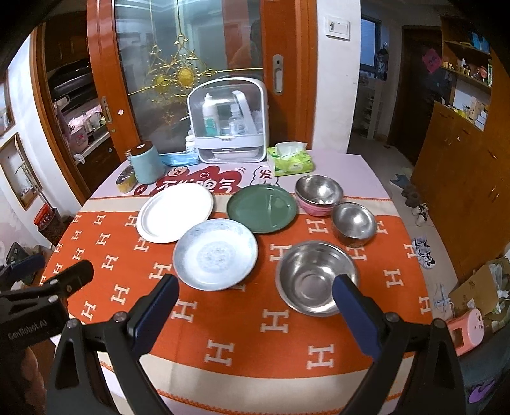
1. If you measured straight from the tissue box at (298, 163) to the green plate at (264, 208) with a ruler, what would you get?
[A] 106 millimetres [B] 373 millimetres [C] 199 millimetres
C
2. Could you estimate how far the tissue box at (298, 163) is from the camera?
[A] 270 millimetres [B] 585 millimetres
B
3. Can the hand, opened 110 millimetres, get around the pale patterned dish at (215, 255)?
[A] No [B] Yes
A
